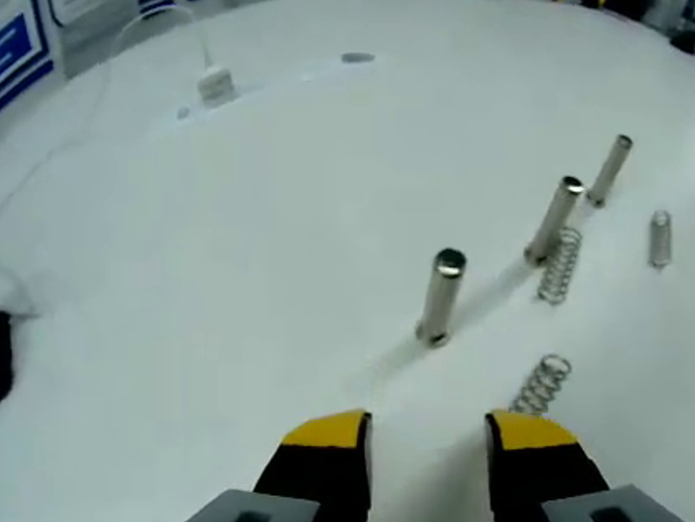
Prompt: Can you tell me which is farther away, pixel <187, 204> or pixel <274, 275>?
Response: Pixel <187, 204> is further away.

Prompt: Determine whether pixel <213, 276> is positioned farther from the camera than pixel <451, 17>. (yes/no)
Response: No

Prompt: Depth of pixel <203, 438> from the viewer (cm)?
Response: Approximately 13.9 centimeters.

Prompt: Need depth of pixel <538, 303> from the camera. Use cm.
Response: Around 16.4 centimeters.

